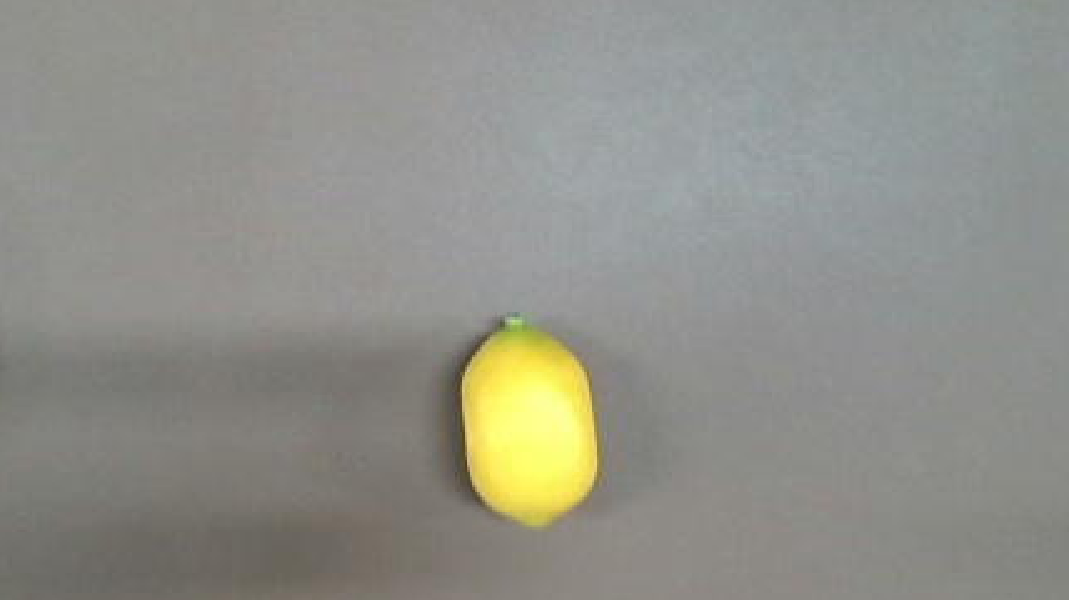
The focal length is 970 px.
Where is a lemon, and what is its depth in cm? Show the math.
Pixel: (528, 426)
Edge pixels: (520, 318), (537, 525)
Apparent size = √((537 - 520)² + (525 - 318)²) = 208 px
Real size ≈ 9.1 cm
Depth = focal length × real size / apparent size = 970 × 9.1 / 208 = 42.4 cm
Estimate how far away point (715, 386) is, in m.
0.45
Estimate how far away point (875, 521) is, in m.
0.46
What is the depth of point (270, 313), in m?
0.46
